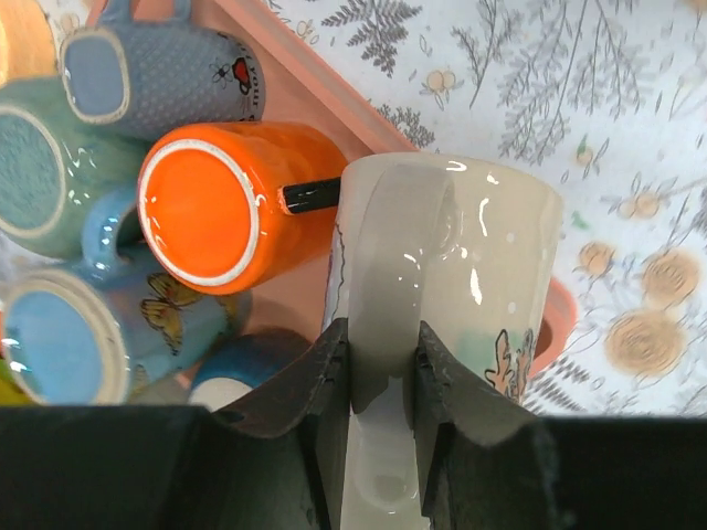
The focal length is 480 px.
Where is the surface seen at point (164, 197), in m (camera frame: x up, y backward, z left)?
(0.033, -0.237, 0.091)

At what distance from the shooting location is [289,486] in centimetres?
5.2

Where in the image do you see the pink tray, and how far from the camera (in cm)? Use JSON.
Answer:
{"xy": [293, 66], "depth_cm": 26.4}

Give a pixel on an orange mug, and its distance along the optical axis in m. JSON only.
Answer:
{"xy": [210, 203], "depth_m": 0.229}

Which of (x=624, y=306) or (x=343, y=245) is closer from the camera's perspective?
(x=343, y=245)

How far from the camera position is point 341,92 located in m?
0.278

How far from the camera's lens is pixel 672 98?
22.8cm

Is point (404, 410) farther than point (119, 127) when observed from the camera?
No

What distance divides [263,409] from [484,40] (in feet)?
0.808

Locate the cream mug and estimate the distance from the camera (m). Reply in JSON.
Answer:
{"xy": [449, 253], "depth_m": 0.141}

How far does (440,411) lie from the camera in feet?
0.254

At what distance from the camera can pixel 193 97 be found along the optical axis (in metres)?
0.251

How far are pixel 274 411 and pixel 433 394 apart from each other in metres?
0.029

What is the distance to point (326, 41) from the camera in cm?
29.1

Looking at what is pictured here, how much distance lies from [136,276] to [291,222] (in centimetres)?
9.7

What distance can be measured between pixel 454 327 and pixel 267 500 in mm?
100

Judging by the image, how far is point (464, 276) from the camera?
143 millimetres

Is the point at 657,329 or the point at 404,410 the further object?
the point at 657,329

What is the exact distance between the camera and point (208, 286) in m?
0.239

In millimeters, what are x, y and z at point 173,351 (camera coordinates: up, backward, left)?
(-48, -270, 99)
